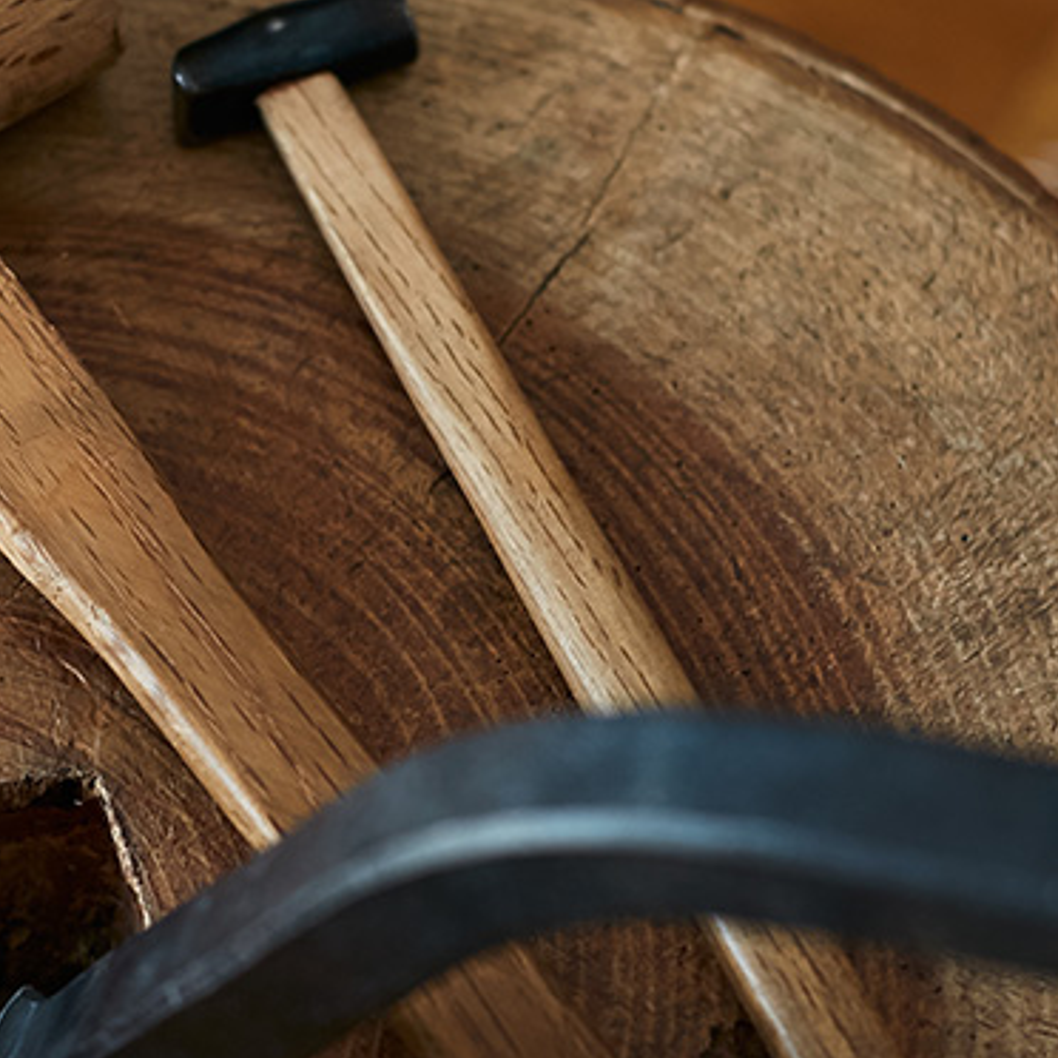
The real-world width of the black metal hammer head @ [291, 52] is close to 13 mm.
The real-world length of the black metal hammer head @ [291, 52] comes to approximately 43 mm.
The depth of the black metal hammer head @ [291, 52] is 649 mm.
